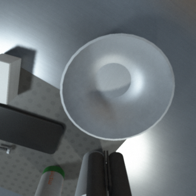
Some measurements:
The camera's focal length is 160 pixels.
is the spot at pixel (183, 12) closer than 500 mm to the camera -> yep
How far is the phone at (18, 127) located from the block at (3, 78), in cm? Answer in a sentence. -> The distance separating the phone at (18, 127) and the block at (3, 78) is roughly 11.1 cm.
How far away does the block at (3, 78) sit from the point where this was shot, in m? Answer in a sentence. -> Along the camera's viewing axis, the block at (3, 78) is 0.241 m out.
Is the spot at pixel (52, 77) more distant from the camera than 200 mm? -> yep
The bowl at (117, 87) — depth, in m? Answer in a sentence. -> The bowl at (117, 87) lies at roughly 0.287 m from the camera.
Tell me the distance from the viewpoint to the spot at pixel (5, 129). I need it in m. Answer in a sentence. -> In this image, the depth of the spot at pixel (5, 129) is roughly 0.314 m.
